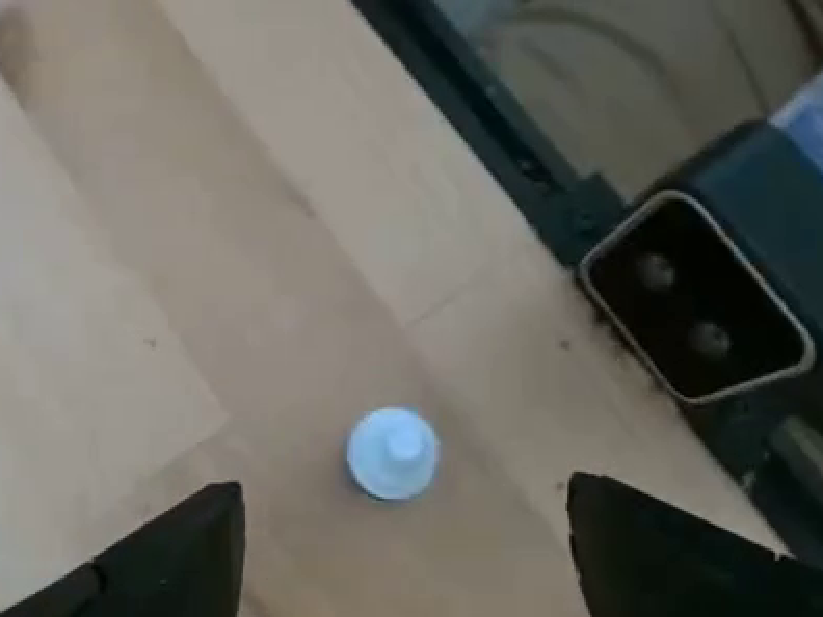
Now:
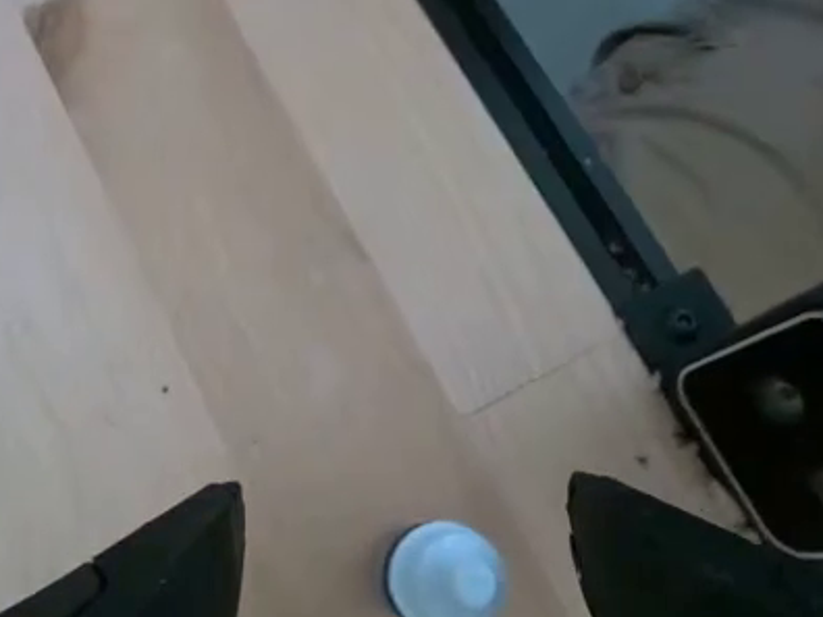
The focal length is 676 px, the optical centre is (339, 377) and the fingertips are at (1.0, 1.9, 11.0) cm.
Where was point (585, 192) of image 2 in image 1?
[492, 119]
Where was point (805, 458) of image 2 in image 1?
[684, 318]
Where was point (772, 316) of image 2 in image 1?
[637, 202]
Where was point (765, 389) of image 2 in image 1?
[646, 263]
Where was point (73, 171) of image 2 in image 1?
[42, 168]
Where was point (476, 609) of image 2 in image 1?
[423, 468]
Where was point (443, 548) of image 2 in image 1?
[383, 423]
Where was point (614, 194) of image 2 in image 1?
[517, 116]
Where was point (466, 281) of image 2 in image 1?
[398, 213]
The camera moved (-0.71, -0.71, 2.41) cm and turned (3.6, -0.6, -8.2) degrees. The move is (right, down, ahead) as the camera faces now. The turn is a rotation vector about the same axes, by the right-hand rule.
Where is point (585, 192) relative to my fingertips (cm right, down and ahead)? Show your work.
In image 1: (492, 119)
Lens distortion: small
Corrected for the turn = (492, 119) rotated by (-3.6, 0.6, 8.2) degrees = (528, 190)
Parallax in x = 528 - 585 = -57 px
Pixels from centre = 528 - 339 = 189 px
Depth = (focal length * move right - pixels from centre * move ahead) / parallax = (676 * (-0.71) - 189 * 2.41) / (-57) = (-479.96 - 455.49) / (-57) = -935.45 / (-57) = 16.4 cm
Right of the camera = (x - centre x) * depth / focal length = (585 - 339) * 16.4 / 676 = 6.0 cm
Down from the camera = (y - centre y) * depth / focal length = (192 - 377) * 16.4 / 676 = -4.5 cm
From the fingertips = (right, down, depth) - fingertips = (6.0, -4.5, 16.4) - (1.0, 1.9, 11.0) = (5.0, -6.4, 5.4) cm
Between the fingers? no
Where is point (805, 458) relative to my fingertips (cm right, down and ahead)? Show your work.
In image 1: (684, 318)
Lens distortion: small
Corrected for the turn = (684, 318) rotated by (-3.6, 0.6, 8.2) degrees = (694, 411)
Parallax in x = 694 - 805 = -111 px
Pixels from centre = 694 - 339 = 355 px
Depth = (focal length * move right - pixels from centre * move ahead) / parallax = (676 * (-0.71) - 355 * 2.41) / (-111) = (-479.96 - 855.55) / (-111) = -1335.51 / (-111) = 12.0 cm
Right of the camera = (x - centre x) * depth / focal length = (805 - 339) * 12.0 / 676 = 8.3 cm
Down from the camera = (y - centre y) * depth / focal length = (458 - 377) * 12.0 / 676 = 1.4 cm
From the fingertips = (right, down, depth) - fingertips = (8.3, 1.4, 12.0) - (1.0, 1.9, 11.0) = (7.3, -0.5, 1.0) cm
Between the fingers? no
